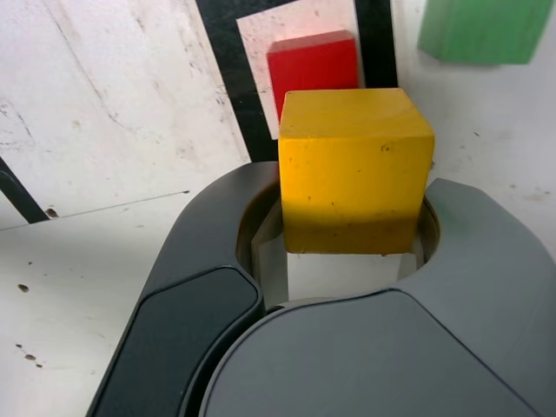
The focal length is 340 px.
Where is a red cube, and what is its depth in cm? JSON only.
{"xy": [313, 63], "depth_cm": 15.5}
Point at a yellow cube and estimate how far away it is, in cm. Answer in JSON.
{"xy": [355, 169], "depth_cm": 8.7}
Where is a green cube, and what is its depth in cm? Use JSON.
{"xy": [482, 29], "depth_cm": 14.3}
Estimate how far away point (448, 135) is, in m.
0.206
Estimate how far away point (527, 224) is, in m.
0.235
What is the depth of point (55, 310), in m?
0.333
